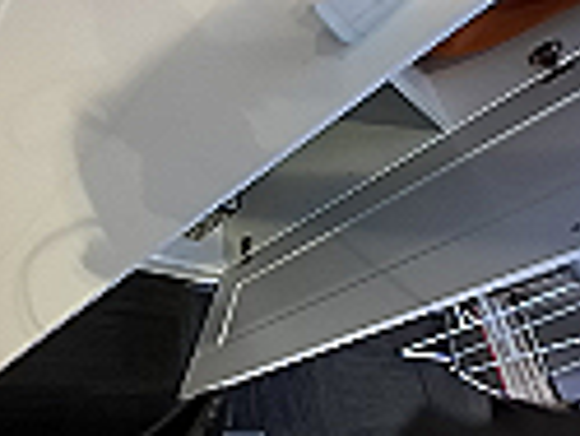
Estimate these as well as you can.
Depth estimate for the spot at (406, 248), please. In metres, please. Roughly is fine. Estimated at 0.72 metres.
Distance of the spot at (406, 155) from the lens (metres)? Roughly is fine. The depth is 0.89 metres.
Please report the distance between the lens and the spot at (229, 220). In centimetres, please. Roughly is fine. The spot at (229, 220) sits about 128 centimetres away.
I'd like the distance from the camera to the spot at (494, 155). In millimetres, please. About 707 millimetres.
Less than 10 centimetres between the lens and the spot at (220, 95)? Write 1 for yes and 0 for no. 0
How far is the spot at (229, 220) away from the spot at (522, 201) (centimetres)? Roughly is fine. It's about 86 centimetres.
